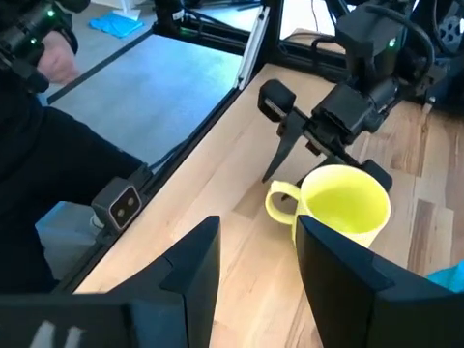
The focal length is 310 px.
- fingertip offset to the blue cloth at pixel (460, 278): right 22.7 cm, then down 16.0 cm, then forward 17.0 cm
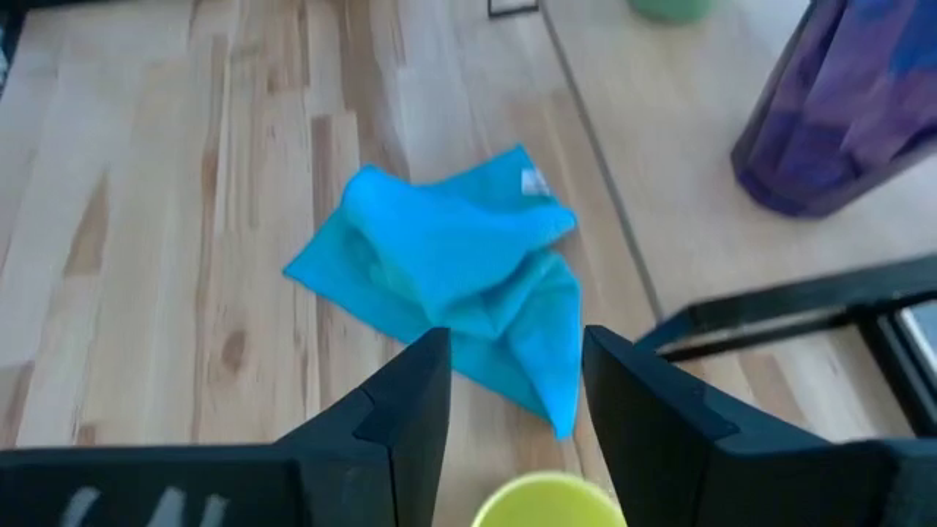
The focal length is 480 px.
- fingertip offset to the yellow mug at pixel (548, 498): right 2.7 cm, then down 14.9 cm, then forward 9.6 cm
